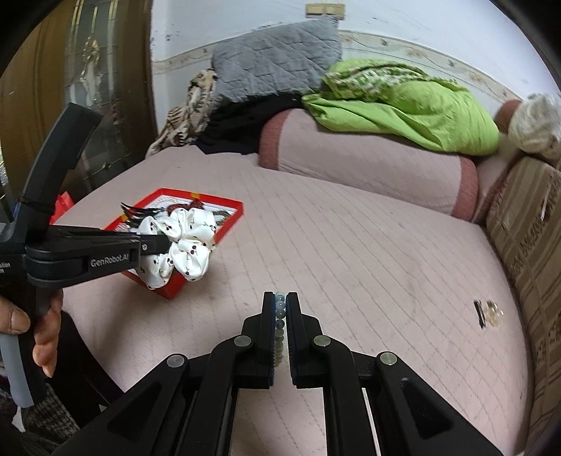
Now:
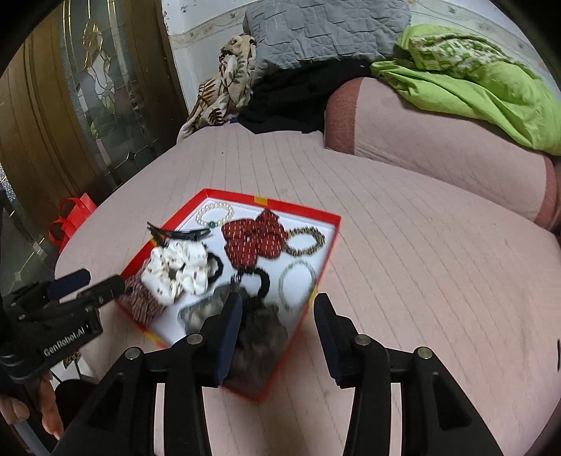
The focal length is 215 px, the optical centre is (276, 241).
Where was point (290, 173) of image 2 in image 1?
[223, 181]
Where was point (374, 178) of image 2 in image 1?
[284, 184]
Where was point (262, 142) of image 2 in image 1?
[209, 160]
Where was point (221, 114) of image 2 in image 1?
[183, 137]
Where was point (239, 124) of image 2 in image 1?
[195, 146]
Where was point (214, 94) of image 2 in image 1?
[179, 120]
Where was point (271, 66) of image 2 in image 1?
[225, 99]
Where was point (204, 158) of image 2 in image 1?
[164, 170]
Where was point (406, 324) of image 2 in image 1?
[278, 265]
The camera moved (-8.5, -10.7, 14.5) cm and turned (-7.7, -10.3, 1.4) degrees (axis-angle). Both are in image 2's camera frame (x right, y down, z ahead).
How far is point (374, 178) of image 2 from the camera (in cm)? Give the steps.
Same point in image 1: (284, 184)
Lens distortion: too large to triangulate
Depth: about 40.8 cm
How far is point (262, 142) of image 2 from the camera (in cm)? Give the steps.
Same point in image 1: (209, 160)
Lens distortion: too large to triangulate
Depth: about 55.6 cm
